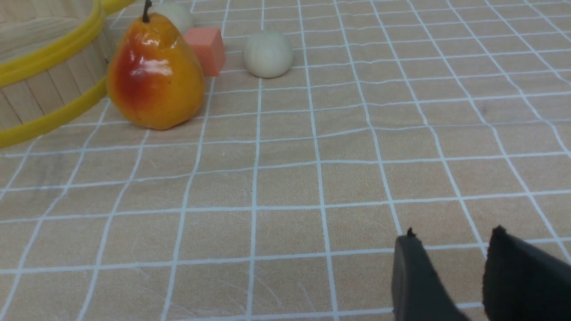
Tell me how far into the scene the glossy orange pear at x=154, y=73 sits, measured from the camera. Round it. ~0.32 m
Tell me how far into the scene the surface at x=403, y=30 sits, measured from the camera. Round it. ~0.47 m
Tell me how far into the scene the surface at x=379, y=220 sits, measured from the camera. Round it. ~0.28 m
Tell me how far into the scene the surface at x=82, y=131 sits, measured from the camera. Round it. ~0.37 m
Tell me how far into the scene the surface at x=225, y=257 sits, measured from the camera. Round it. ~0.26 m
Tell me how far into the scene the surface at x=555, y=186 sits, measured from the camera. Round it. ~0.29 m
